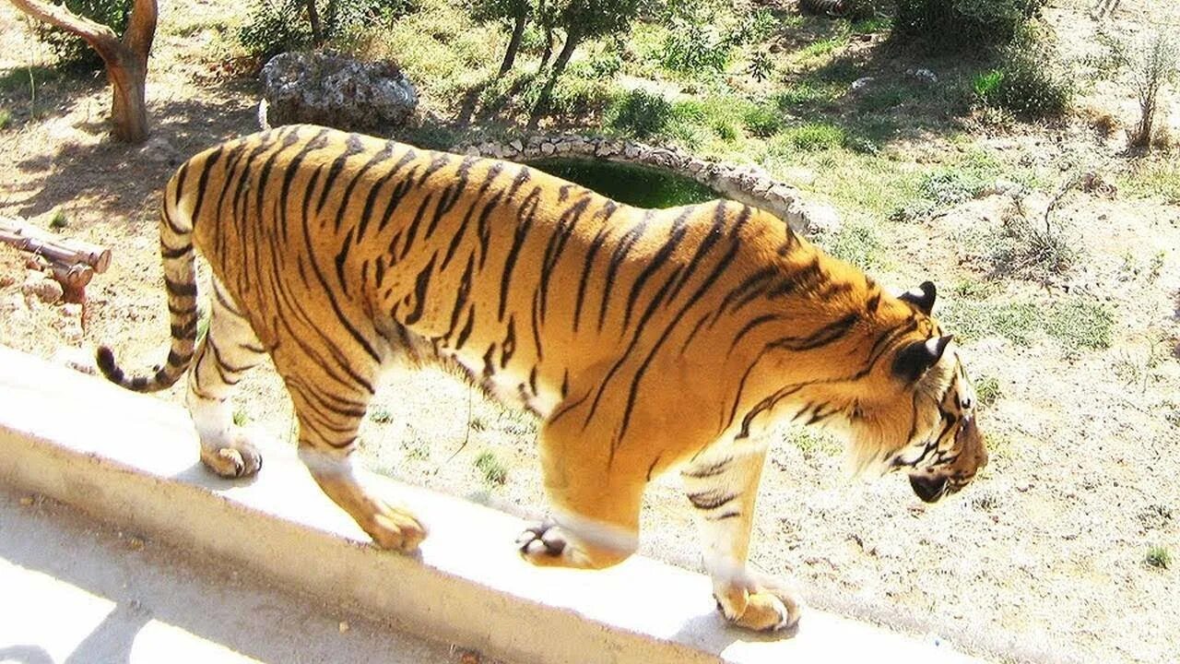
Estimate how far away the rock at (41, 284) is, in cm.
645.3
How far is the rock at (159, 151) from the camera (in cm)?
892.2
